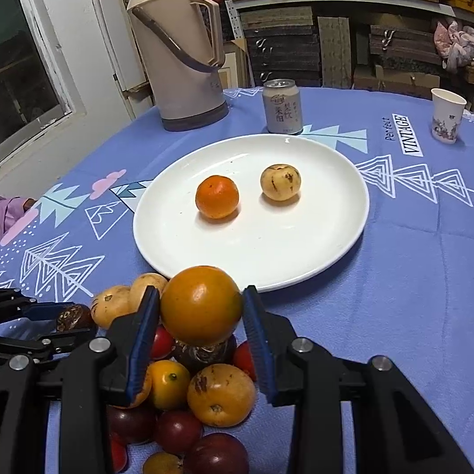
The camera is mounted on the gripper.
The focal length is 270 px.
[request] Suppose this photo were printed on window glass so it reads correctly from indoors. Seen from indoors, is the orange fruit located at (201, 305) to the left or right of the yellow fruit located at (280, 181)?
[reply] Left.
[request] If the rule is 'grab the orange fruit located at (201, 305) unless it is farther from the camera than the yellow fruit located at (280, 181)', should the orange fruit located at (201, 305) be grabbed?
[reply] Yes.
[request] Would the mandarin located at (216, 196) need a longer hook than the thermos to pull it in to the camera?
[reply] No.
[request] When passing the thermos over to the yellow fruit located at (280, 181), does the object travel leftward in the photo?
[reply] No.
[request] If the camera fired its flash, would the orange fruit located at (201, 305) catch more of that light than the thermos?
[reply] Yes.
